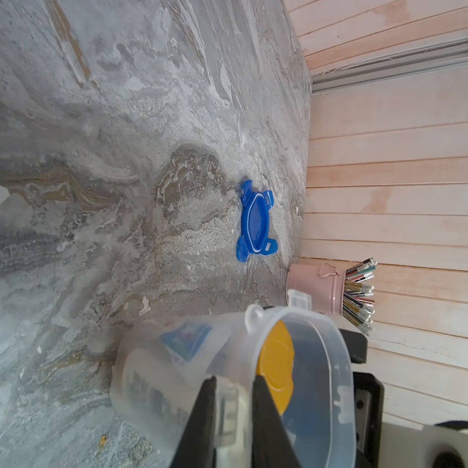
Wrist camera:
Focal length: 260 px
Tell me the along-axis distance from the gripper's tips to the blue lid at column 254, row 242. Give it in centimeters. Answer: 27.6
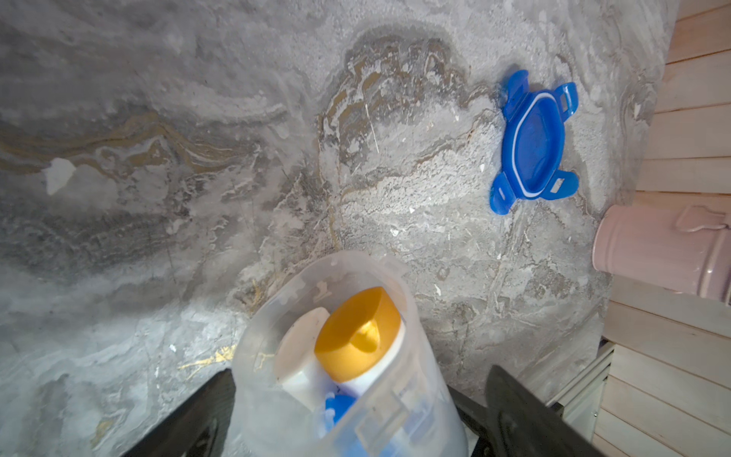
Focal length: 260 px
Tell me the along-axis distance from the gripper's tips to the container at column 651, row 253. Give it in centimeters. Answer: 19.2
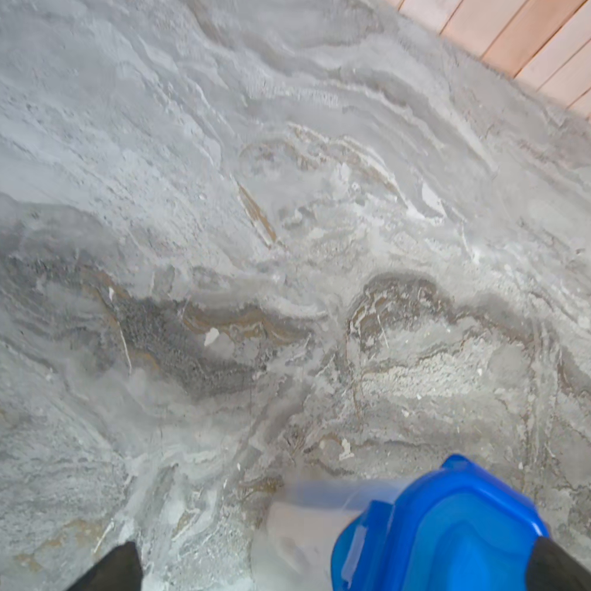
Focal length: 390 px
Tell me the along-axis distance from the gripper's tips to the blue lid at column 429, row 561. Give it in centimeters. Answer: 1.8
